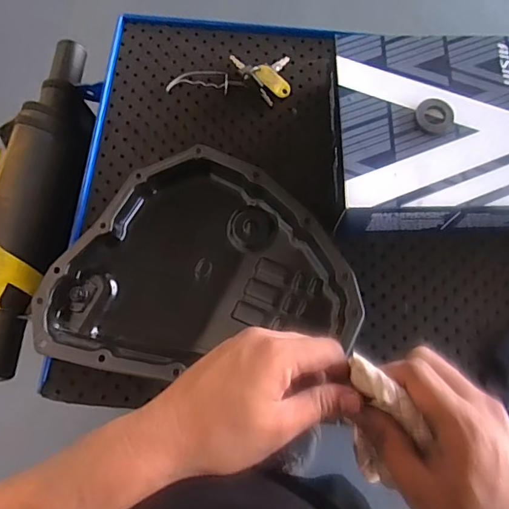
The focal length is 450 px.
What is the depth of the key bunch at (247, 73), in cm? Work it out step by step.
Opposite edges: (167, 83), (291, 87)
True span ≈ 14.9 cm
Span in the image = √((291 − 167)² + (87 − 83)²) = 124 px
Distance = focal length × true span / span in the image = 450 × 14.9 / 124 = 54.1 cm
